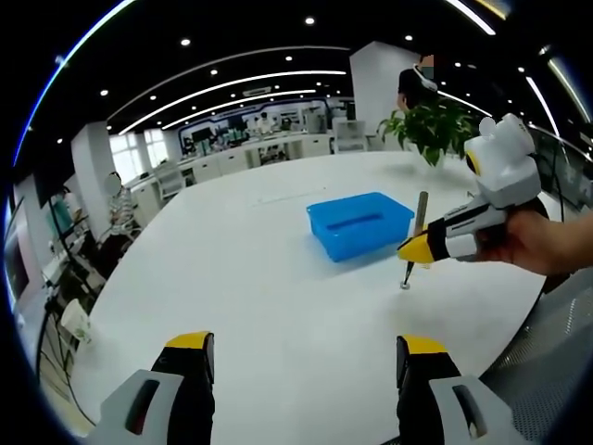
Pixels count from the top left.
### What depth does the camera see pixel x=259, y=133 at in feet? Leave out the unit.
14.5

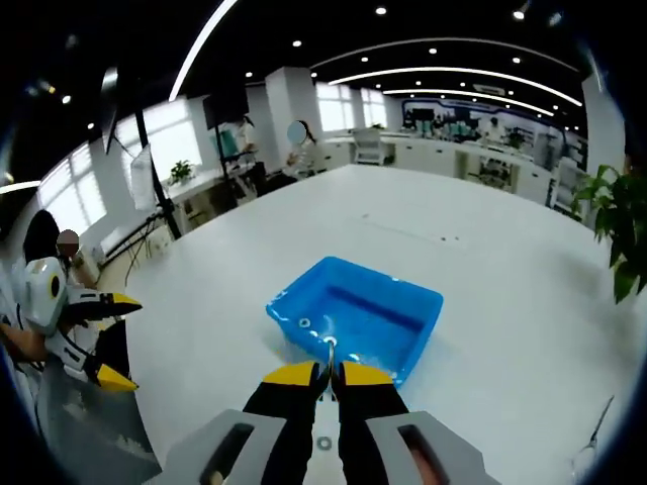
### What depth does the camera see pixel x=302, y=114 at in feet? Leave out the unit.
11.3

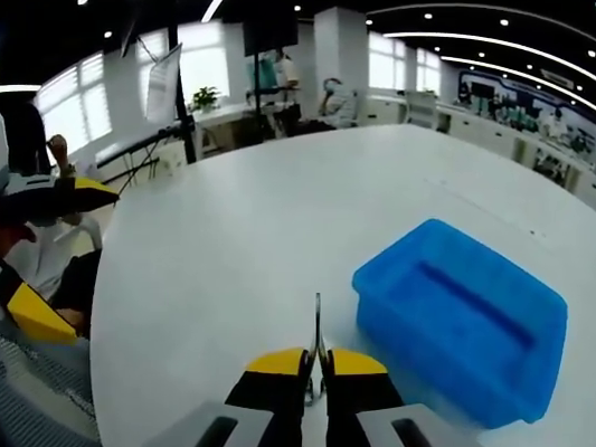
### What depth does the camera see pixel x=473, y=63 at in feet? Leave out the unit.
11.8

